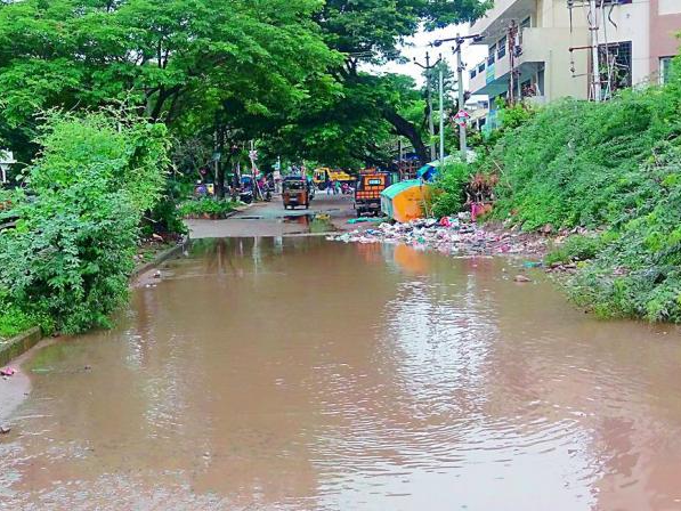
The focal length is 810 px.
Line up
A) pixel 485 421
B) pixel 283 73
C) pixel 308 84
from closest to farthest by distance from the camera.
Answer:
pixel 485 421 < pixel 283 73 < pixel 308 84

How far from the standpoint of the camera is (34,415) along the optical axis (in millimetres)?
6590

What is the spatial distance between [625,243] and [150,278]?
9.15m

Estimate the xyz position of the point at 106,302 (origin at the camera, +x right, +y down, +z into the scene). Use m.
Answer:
(-3.02, 0.61, 10.33)

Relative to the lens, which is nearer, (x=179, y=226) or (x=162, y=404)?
(x=162, y=404)

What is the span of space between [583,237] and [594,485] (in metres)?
11.3

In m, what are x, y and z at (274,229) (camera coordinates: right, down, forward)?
(-2.50, -0.97, 30.51)

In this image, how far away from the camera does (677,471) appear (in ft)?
17.0

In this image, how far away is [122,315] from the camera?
11.4 meters

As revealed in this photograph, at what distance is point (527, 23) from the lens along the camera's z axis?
37.9m

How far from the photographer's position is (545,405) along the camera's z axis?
21.9ft

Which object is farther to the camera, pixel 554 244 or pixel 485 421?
pixel 554 244

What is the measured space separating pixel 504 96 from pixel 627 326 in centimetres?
3579

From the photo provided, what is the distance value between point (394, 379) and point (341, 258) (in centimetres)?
1147

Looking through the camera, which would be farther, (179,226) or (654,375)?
(179,226)

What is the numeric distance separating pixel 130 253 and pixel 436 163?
21.2 m

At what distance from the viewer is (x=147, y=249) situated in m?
20.5

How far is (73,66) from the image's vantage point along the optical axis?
61.4 ft

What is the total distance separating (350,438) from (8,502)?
236 cm

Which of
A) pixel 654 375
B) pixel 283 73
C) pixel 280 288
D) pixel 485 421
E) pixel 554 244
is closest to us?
pixel 485 421

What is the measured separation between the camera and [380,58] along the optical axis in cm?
3361

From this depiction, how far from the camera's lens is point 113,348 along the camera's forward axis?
9.20m

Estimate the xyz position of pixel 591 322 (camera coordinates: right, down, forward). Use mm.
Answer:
(3063, 816, 10057)
